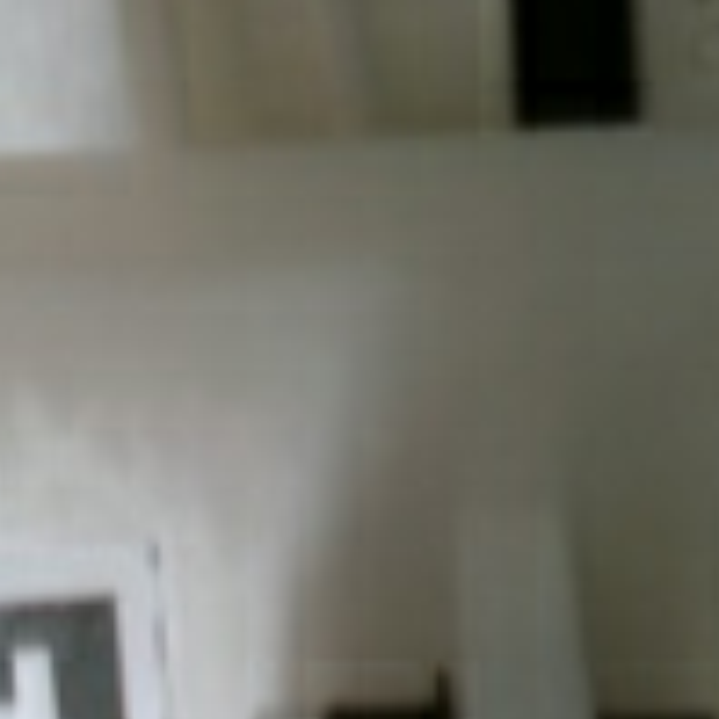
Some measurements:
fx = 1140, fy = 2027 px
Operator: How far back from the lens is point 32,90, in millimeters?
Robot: approx. 133 millimeters
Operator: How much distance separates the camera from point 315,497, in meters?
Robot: approx. 0.075 meters
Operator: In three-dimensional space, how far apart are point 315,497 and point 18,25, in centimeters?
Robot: approx. 7.2 centimeters
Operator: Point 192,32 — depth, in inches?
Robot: approx. 3.1 inches
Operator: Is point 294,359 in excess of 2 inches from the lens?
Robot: yes
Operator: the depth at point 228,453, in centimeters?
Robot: approx. 7.5 centimeters
